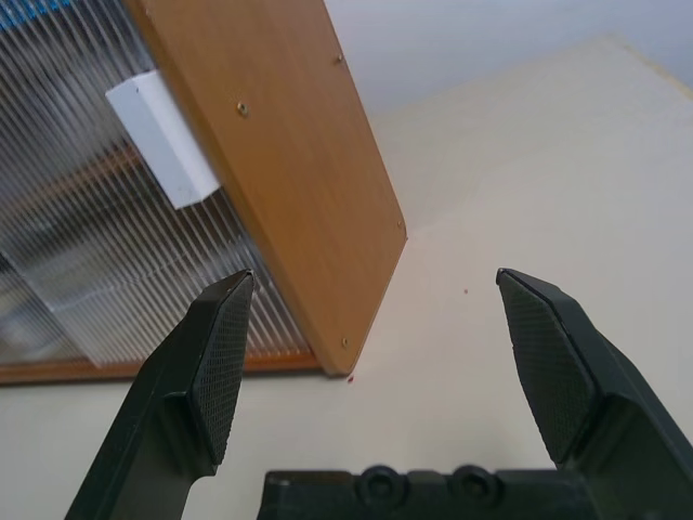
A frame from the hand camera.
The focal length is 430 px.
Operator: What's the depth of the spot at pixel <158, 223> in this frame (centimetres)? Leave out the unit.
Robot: 20.3
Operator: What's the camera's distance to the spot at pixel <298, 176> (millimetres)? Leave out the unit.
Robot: 210
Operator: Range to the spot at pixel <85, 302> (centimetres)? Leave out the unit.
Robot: 25.2
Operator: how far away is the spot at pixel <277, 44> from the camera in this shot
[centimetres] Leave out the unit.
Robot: 20.9
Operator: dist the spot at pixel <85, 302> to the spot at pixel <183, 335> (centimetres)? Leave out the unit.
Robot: 21.4
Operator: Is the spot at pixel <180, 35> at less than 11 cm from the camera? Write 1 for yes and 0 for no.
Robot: 0
